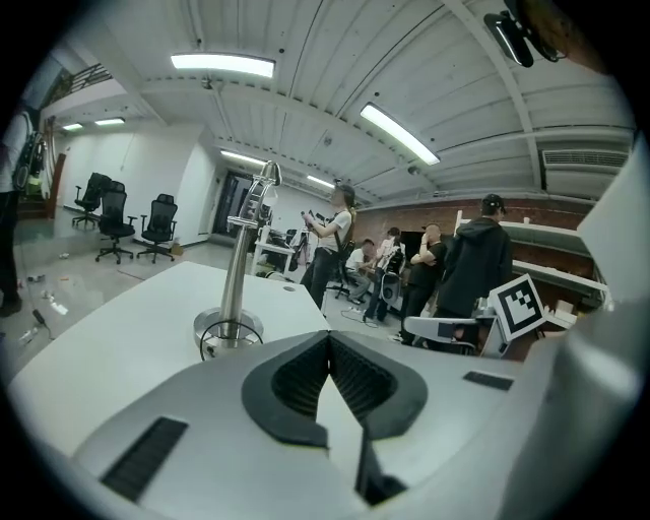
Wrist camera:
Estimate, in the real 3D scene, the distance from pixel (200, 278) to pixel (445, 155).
311 cm

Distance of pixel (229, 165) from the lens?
386 cm

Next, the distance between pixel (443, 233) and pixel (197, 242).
578 cm

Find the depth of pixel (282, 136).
252 cm

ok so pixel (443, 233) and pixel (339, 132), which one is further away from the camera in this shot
pixel (443, 233)

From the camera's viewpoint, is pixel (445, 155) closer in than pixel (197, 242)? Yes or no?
yes

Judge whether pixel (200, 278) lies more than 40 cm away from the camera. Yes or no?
yes

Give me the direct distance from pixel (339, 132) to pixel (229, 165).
391 cm

